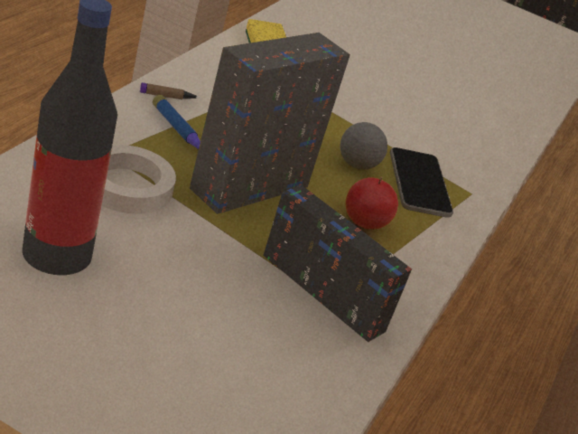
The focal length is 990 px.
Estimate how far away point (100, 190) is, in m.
1.03
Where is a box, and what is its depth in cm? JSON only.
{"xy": [336, 262], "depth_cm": 110.1}
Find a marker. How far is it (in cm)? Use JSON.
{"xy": [166, 91], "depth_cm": 141.8}
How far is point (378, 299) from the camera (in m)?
1.07
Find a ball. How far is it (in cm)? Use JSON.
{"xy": [363, 146], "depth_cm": 135.7}
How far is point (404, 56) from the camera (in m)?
1.76
